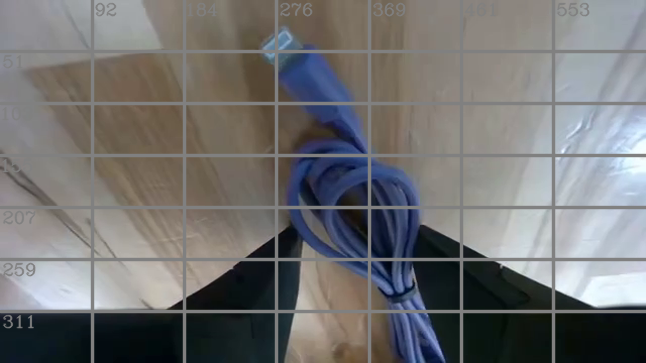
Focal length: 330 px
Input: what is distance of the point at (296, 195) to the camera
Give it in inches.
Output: 3.6 inches
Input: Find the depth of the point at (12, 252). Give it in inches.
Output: 4.2 inches
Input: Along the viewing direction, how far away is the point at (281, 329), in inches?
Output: 3.2 inches
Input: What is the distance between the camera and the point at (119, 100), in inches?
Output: 3.0 inches
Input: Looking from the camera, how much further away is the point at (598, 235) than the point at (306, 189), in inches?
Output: 1.1 inches
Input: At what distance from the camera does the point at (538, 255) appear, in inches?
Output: 4.9 inches
